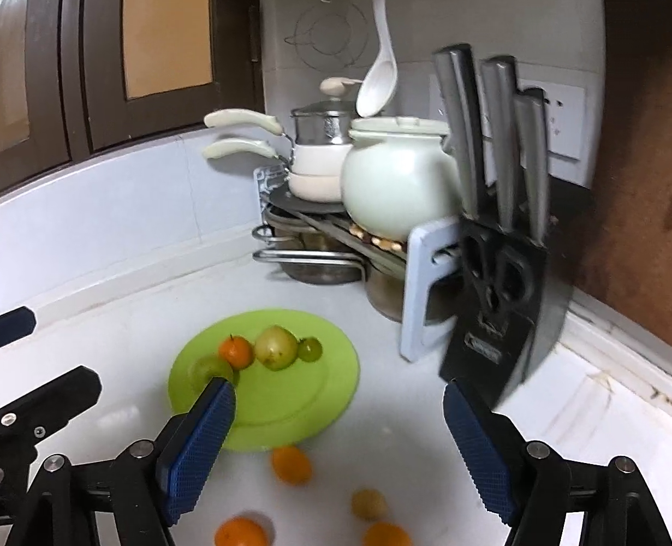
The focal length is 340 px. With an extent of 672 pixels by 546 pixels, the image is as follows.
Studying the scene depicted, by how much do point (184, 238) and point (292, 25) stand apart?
1.472ft

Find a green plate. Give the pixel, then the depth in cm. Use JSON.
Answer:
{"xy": [301, 403], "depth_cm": 33.4}

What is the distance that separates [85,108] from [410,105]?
58.2 cm

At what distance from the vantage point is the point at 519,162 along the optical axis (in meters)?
0.197

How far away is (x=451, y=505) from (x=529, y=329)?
170 mm

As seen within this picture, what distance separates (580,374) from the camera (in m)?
0.338

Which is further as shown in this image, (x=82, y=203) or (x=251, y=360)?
(x=82, y=203)

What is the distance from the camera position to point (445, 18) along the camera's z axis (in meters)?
0.386

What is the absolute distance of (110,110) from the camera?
0.461 m

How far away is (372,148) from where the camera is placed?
0.327m

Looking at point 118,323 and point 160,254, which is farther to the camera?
point 160,254

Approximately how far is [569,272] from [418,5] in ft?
1.525

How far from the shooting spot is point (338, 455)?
0.284 meters

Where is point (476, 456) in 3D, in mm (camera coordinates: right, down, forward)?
(40, 52, 79)

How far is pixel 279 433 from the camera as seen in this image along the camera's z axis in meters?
0.292

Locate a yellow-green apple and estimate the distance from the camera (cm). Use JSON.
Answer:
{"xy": [275, 347], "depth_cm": 36.1}

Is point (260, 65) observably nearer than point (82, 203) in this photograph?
No

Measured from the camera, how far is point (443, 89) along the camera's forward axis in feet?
0.652

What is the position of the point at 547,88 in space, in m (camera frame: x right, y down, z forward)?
(0.259, -0.232, 0.309)
